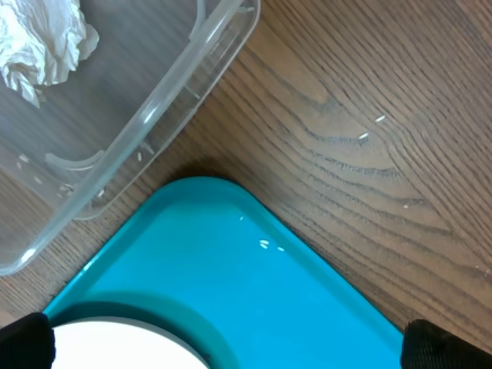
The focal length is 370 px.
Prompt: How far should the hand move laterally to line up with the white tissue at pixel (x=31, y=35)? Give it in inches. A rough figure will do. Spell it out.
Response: left by four inches

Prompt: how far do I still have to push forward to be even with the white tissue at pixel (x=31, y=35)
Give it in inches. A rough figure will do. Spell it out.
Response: five inches

